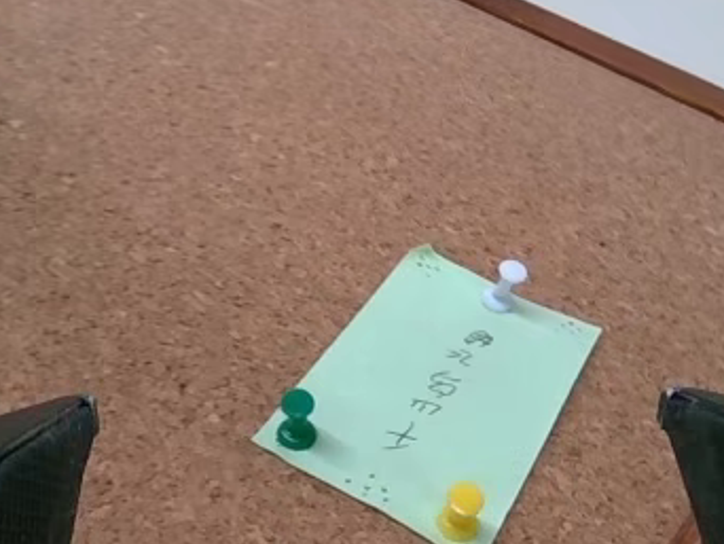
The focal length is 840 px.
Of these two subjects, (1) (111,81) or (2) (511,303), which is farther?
(1) (111,81)

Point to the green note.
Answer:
[432, 396]

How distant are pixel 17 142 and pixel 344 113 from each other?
97mm

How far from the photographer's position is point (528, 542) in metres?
0.158

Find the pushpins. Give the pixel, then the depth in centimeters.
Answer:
(301, 415), 15.9 centimeters

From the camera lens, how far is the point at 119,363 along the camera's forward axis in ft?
0.574

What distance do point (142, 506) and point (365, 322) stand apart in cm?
6.9

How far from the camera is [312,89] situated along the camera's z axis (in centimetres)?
27.2

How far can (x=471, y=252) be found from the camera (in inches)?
8.74

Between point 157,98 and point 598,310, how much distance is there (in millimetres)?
142

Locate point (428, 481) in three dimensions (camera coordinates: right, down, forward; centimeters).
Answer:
(1.3, 4.2, 16.4)

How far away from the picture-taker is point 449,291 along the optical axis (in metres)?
0.208

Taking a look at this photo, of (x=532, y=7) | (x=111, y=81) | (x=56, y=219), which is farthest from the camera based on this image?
(x=532, y=7)

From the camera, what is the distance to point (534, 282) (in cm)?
21.7

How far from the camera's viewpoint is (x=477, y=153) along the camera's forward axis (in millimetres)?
258

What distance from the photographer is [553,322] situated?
0.671ft

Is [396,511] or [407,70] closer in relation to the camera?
[396,511]

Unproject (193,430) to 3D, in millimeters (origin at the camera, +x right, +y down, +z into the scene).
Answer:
(-34, 32, 165)

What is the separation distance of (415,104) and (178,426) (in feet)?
0.484
